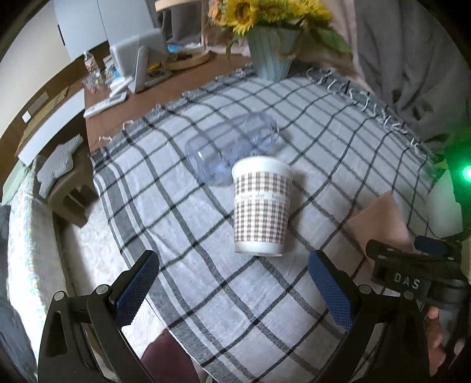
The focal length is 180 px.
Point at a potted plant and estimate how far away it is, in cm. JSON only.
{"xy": [272, 49], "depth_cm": 31.3}
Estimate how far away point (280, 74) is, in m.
0.39
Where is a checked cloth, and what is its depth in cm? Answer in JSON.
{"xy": [250, 318], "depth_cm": 16.8}
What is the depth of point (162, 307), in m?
0.17
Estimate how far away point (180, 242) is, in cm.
21.4
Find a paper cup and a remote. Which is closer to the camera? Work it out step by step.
Paper cup: pixel (262, 180), depth ≈ 17.5 cm
Remote: pixel (95, 109), depth ≈ 38.9 cm
Depths: 17.5 < 38.9
Closer to the camera: paper cup
